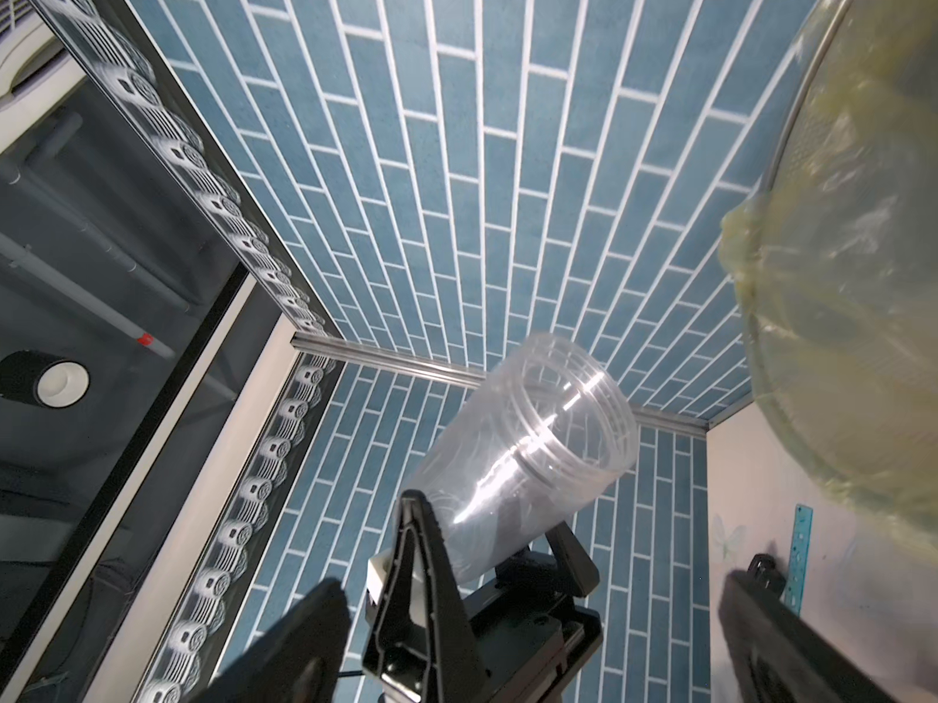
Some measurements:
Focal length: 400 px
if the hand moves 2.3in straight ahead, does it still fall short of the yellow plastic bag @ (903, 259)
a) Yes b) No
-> a
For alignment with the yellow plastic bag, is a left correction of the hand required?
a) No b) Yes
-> a
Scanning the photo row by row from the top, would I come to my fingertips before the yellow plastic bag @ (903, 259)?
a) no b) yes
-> a
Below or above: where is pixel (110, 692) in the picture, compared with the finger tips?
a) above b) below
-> b
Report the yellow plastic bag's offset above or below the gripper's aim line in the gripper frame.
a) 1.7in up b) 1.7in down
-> a
